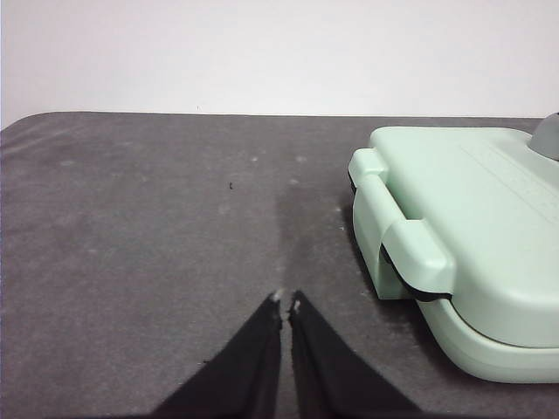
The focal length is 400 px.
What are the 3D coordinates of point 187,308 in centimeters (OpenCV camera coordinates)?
(-7.4, 7.4, 29.6)

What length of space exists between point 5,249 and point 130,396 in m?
0.207

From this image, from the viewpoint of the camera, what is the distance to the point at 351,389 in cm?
7.1

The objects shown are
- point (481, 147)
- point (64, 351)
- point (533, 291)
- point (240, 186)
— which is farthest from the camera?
point (240, 186)

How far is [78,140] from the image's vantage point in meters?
0.573

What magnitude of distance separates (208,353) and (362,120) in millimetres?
542

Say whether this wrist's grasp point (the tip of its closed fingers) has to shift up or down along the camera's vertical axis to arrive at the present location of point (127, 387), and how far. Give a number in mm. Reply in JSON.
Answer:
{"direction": "down", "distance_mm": 77}

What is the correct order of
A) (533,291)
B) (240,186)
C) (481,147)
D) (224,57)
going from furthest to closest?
(224,57) > (240,186) > (481,147) > (533,291)

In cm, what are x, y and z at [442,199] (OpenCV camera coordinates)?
(10.7, -0.7, 27.2)

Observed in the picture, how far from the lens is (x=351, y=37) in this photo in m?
0.661

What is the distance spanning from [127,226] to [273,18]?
0.429 meters

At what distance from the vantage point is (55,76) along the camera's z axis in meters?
0.649

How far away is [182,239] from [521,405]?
0.286m

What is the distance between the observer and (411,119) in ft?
2.373

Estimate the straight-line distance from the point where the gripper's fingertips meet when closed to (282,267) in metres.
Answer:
0.220

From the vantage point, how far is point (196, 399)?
0.070 m

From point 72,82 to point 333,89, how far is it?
437 mm

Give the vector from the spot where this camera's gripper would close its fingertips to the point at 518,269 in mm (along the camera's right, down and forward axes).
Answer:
(121, 2, 86)

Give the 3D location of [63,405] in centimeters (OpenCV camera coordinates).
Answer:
(-12.7, 11.2, 22.7)

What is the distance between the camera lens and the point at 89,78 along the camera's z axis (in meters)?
0.654

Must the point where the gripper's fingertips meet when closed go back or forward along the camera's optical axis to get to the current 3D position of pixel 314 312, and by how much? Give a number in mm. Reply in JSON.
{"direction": "back", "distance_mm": 19}

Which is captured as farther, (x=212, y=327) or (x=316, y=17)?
(x=316, y=17)

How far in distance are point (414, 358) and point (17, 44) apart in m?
0.713

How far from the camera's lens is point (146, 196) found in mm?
437

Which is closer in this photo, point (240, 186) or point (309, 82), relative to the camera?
point (240, 186)

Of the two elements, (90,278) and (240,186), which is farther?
(240,186)

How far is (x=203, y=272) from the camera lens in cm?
33.2
